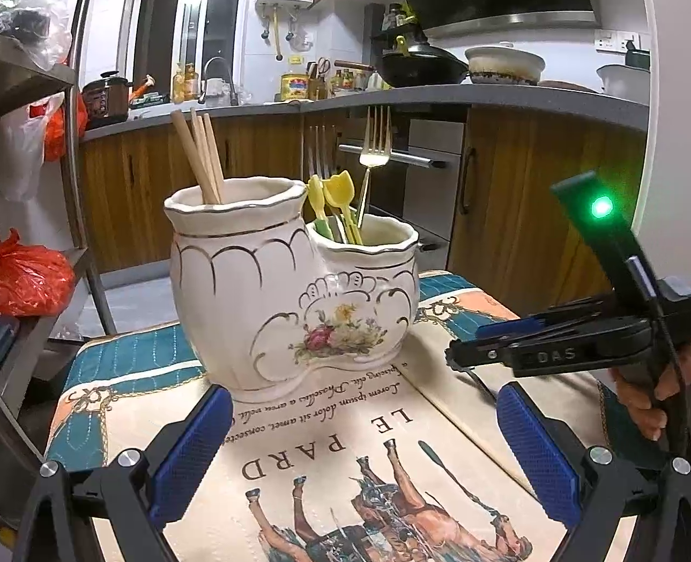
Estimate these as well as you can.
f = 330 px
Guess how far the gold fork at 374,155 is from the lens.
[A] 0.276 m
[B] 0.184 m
A
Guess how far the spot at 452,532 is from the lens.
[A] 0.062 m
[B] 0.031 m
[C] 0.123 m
C
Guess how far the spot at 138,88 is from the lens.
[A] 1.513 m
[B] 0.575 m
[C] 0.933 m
A
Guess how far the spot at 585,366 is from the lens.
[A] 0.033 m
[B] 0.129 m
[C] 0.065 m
B
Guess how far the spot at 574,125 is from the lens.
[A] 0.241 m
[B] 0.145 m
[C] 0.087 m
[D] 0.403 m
D
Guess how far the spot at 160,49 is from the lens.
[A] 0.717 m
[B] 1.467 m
B
